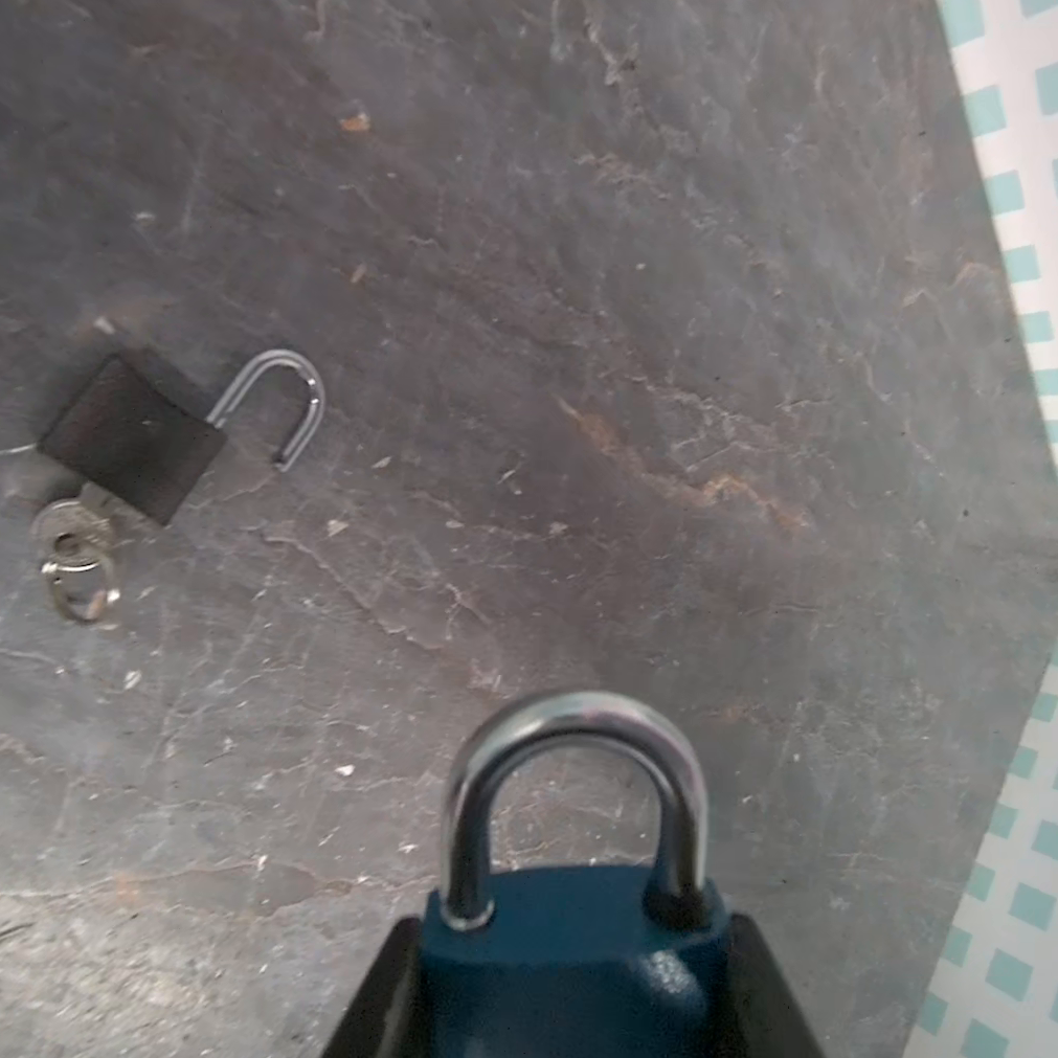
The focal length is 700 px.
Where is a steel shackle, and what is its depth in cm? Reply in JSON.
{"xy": [601, 720], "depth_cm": 7.8}
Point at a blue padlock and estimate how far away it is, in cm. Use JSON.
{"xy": [573, 960], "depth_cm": 7.9}
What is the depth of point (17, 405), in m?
0.168
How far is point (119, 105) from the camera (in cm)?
17.2
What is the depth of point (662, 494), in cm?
31.1
